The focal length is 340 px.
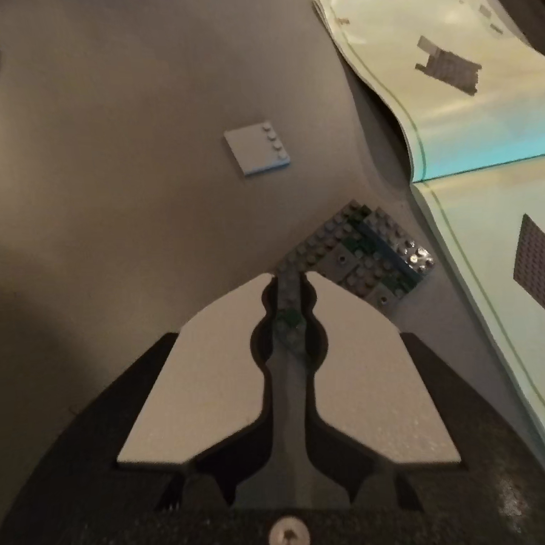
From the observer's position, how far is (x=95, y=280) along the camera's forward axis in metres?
0.179

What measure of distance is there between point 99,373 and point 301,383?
0.095m

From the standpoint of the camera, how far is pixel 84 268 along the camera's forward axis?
0.593 feet

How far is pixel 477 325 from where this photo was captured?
0.636ft

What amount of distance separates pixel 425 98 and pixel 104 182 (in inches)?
8.43

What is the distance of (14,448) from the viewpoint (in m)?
0.144

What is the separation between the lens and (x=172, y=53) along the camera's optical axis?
9.95 inches

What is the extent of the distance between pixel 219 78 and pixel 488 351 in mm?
246

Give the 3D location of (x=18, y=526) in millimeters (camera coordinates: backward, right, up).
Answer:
(-53, -40, -40)

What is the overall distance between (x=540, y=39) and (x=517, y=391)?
0.336 meters

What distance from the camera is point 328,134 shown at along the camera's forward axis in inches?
9.49

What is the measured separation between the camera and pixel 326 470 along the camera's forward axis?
0.232 ft

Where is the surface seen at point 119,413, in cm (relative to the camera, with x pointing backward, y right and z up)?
(-7.2, -3.2, -3.0)

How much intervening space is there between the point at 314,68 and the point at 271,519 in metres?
0.289

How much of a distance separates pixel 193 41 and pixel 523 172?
0.830 ft

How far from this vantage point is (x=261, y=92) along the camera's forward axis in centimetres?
24.9

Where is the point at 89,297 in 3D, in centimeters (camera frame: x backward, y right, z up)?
(-17.5, -9.0, -1.4)

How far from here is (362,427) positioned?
6.6 cm
